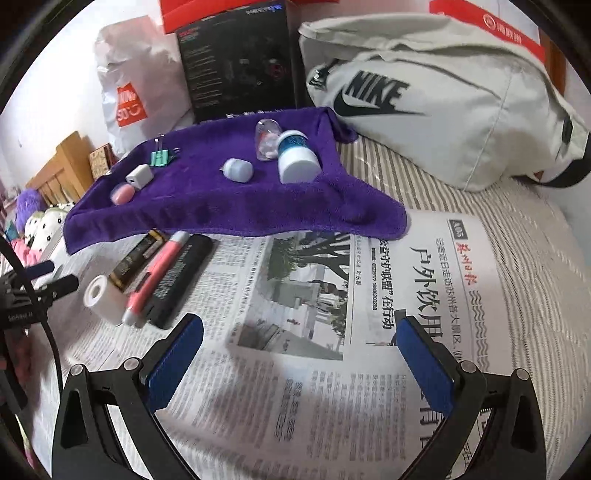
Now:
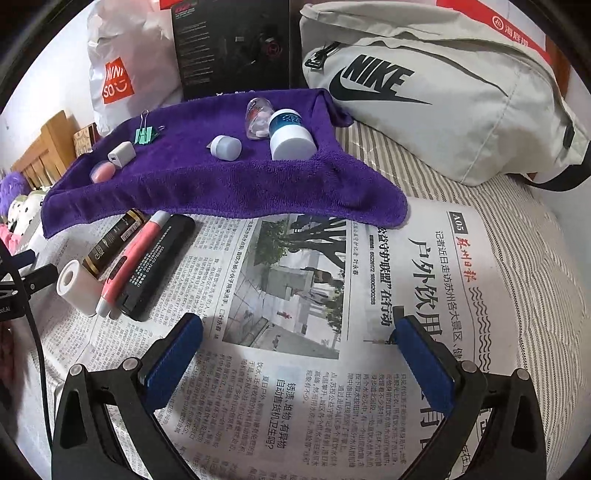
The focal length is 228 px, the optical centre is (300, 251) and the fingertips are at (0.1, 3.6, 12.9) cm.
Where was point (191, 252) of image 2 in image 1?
[210, 268]
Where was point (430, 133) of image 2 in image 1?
[429, 143]
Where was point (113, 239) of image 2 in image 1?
[137, 256]
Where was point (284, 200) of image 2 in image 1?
[293, 219]
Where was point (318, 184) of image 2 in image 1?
[323, 203]
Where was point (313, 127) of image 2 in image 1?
[318, 146]
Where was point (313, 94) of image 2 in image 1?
[318, 113]
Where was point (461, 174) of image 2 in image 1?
[464, 181]
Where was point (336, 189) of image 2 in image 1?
[339, 207]
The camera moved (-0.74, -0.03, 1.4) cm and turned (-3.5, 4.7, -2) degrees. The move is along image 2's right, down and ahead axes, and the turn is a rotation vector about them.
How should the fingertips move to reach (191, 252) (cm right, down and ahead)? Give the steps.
Same point in image 1: (210, 268)
Lens distortion: small
Without the rotation = (210, 268) rotated by (3.5, -4.7, 2) degrees = (188, 251)
Disparity in x = 188 - 191 = -3 px, too small to triangulate
Depth by eye ≈ 13.8 cm
Right of the camera ≈ -7.2 cm
Down from the camera ≈ 0.1 cm
Offset = (right, down, depth) - fingertips = (-7.2, 0.1, 13.8) - (0.1, 3.6, 12.9) = (-7.3, -3.5, 0.9) cm
Between the fingers? no
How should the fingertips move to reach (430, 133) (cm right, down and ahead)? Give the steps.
Same point in image 1: (429, 143)
Lens distortion: too large to triangulate
Depth by eye ≈ 18.0 cm
Right of the camera ≈ 13.1 cm
Down from the camera ≈ -12.0 cm
Offset = (right, down, depth) - fingertips = (13.1, -12.0, 18.0) - (0.1, 3.6, 12.9) = (13.0, -15.6, 5.1) cm
Between the fingers? no
